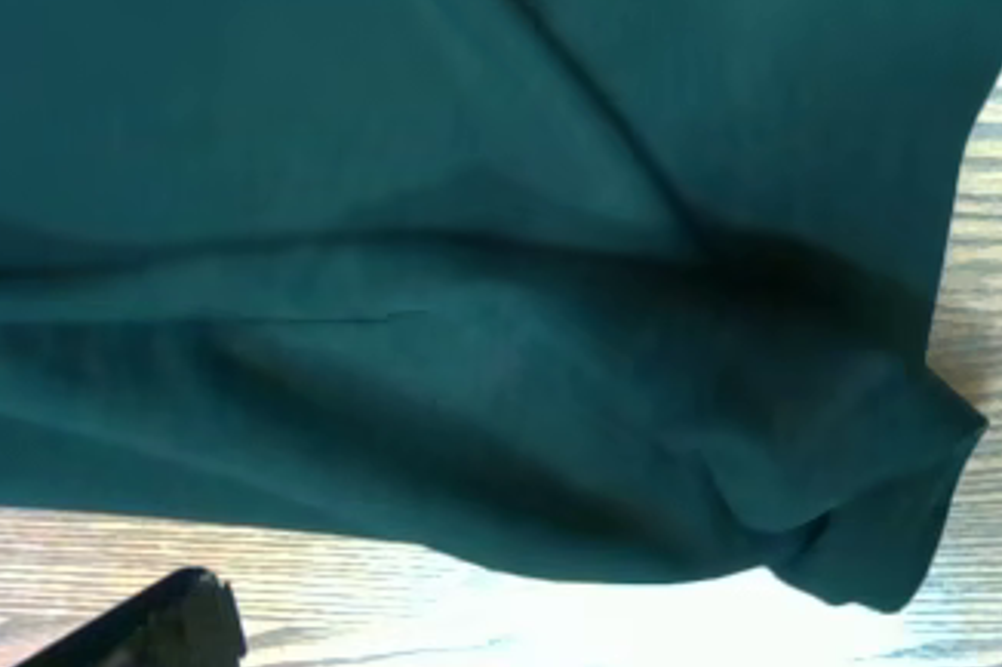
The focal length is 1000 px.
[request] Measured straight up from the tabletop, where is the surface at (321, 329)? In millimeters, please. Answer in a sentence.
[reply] Its height is 0mm.
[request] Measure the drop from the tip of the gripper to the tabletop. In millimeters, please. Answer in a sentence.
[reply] I'd estimate 180mm.
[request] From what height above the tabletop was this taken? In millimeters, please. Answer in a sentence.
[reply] It's 264mm up.
